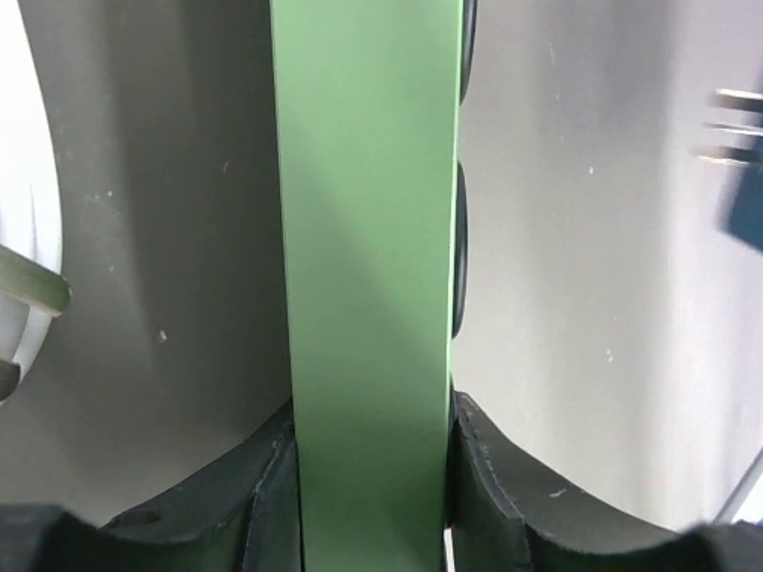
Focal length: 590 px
The lateral offset of the long green plastic socket bar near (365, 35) from the gripper fingertips is 0.1 inches to the left.
Seen from the camera, the long green plastic socket bar lies at a depth of 3.3 inches.
